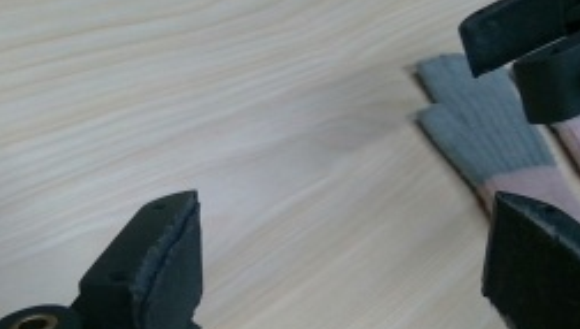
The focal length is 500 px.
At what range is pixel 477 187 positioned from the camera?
0.32 m

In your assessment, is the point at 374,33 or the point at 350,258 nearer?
the point at 350,258

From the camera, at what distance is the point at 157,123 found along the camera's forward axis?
26.9cm

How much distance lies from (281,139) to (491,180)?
13.7cm

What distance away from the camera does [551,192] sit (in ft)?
1.09

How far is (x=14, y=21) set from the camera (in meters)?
0.27

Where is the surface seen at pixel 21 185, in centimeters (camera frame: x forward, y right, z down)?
(22.7, -12.1, 1.0)

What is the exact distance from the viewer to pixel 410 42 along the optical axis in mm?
388

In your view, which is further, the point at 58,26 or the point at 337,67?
the point at 337,67

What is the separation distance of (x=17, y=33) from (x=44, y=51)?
17mm

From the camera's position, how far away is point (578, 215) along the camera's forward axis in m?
0.33

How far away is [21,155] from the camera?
0.767 ft

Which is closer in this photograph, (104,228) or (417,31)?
(104,228)

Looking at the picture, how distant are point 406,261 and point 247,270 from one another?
3.74 inches

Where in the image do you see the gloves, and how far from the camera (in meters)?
[491,136], 0.345 meters

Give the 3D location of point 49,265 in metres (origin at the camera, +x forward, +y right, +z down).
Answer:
(0.212, -0.103, 0.044)

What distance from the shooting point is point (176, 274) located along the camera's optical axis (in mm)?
83

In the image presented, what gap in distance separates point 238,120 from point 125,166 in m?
0.07
